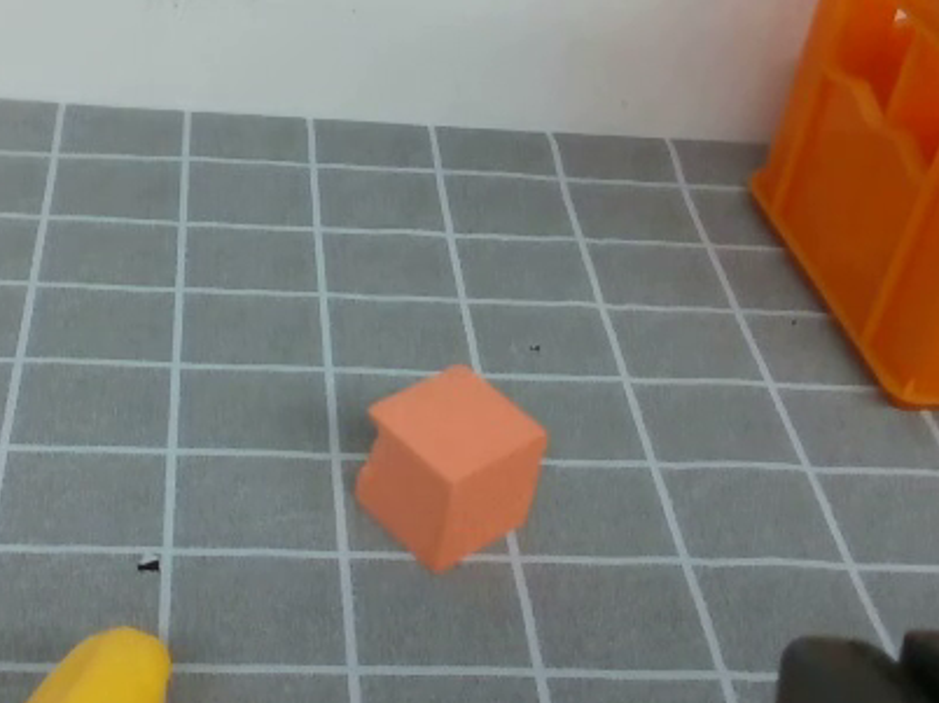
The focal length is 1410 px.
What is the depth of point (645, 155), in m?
0.585
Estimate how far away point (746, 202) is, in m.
0.563
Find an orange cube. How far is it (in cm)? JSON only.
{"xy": [447, 479], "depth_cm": 37.2}
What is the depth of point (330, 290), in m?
0.494
